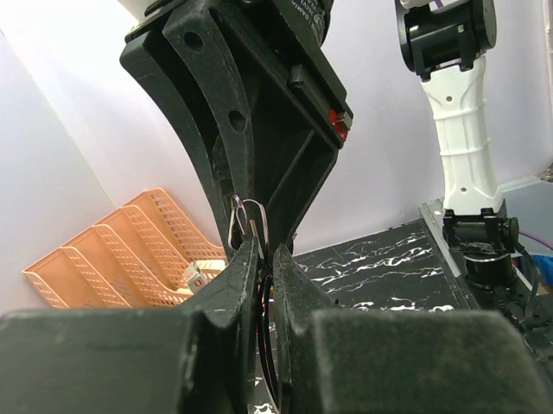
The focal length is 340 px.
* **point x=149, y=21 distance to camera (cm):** 13.7
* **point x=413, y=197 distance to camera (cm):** 77.5
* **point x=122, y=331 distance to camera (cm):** 3.2
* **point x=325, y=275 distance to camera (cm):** 71.5
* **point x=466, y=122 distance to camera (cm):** 40.4
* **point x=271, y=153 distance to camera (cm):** 15.5
